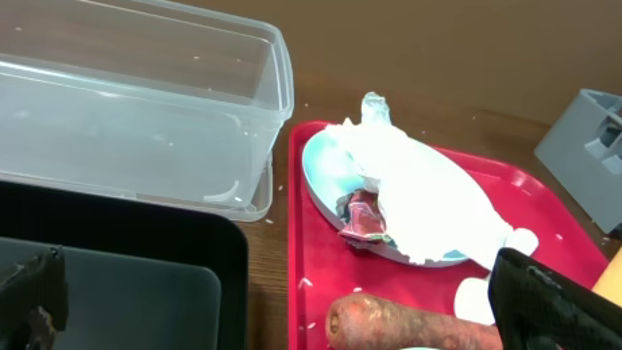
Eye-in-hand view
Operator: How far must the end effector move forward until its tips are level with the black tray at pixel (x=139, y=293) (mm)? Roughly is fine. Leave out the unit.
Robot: 123
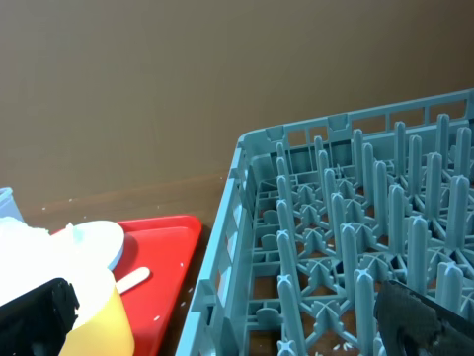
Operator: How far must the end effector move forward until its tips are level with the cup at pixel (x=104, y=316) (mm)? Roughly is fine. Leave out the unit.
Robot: 111
